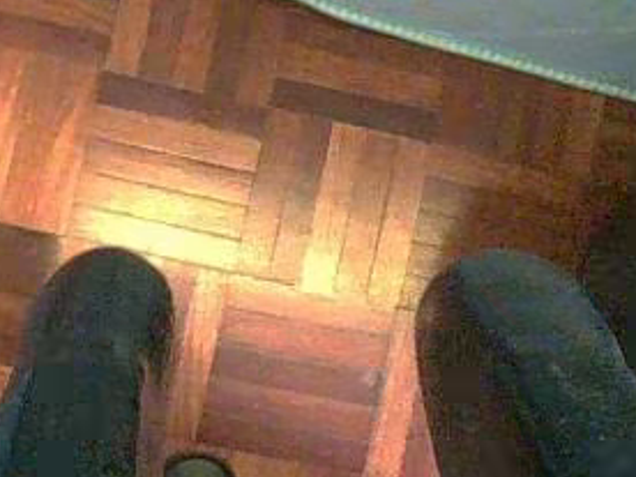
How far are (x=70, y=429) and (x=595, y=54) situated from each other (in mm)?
649

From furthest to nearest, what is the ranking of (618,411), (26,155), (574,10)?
(26,155) → (574,10) → (618,411)

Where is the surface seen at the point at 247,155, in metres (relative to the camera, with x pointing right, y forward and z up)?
(-0.053, 0.690, 0.061)

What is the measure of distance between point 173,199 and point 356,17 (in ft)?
0.614

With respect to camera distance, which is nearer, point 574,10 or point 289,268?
point 574,10

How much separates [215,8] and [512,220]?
272 mm

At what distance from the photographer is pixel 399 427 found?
691mm

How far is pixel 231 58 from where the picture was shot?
0.693 meters

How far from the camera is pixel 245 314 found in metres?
0.680

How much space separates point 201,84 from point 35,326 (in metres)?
0.616

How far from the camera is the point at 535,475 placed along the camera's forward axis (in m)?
0.072

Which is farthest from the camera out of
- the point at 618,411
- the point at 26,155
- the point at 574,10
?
the point at 26,155

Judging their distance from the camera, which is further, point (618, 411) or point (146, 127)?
point (146, 127)

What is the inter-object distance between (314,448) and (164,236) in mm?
188

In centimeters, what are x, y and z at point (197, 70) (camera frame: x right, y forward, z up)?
(-9.0, 68.9, 12.4)

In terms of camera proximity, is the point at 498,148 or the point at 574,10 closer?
the point at 574,10

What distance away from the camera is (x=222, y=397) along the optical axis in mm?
672

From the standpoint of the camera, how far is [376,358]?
693 millimetres

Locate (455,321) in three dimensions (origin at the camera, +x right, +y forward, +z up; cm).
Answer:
(1.4, 9.5, -0.8)

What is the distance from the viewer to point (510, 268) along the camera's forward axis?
10.0 centimetres

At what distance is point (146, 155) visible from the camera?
2.226ft

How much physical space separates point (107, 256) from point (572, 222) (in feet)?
2.151

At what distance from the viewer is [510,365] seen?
0.267ft
